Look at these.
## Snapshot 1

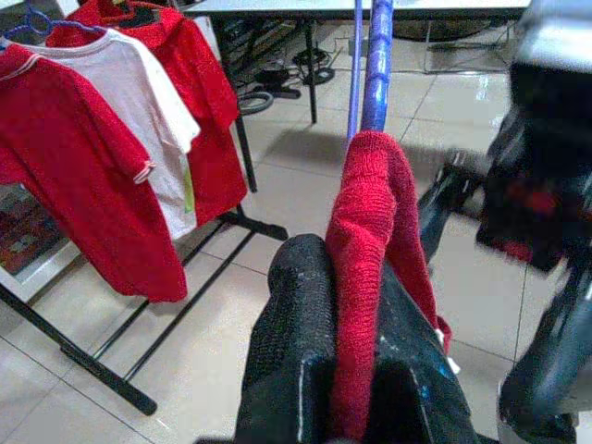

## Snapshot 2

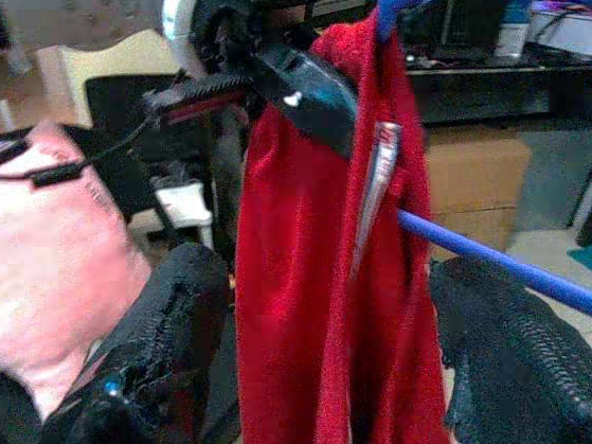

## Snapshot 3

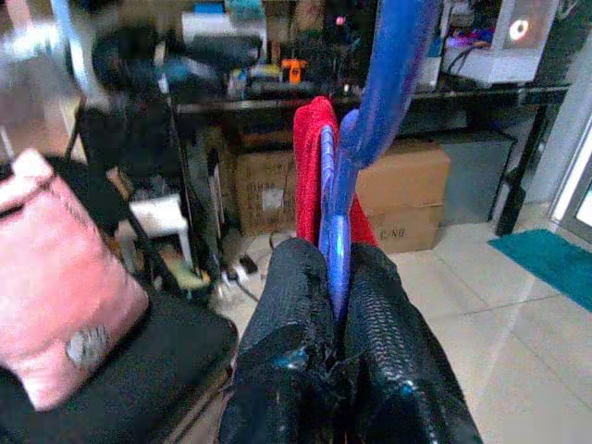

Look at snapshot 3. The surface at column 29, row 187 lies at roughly 0.649 meters from the camera.
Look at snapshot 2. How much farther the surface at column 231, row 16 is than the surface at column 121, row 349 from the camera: 0.103 meters.
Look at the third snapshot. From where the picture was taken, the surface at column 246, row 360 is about 0.062 meters away.
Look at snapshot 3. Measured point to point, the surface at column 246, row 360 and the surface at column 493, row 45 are 1.526 meters apart.
